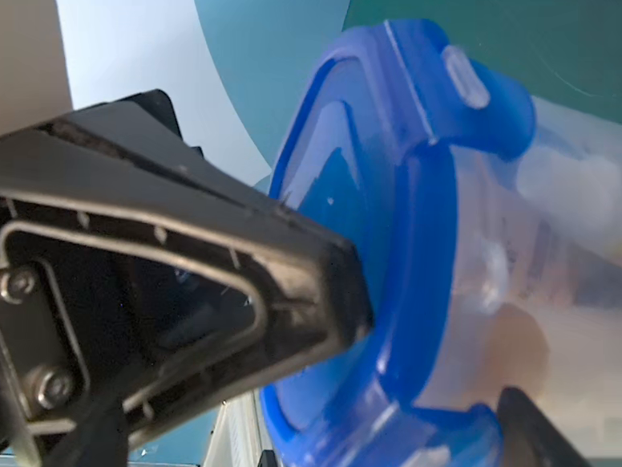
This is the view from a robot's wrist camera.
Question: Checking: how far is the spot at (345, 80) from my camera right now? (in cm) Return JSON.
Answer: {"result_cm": 11.9}

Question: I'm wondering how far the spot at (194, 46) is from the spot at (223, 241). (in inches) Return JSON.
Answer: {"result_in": 21.4}

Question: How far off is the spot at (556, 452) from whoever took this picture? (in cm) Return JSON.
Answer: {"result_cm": 8.6}

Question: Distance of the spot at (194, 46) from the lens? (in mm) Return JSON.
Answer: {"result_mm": 577}

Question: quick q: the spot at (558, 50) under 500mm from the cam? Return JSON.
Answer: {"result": true}

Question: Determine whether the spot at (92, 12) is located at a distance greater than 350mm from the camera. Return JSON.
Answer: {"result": true}

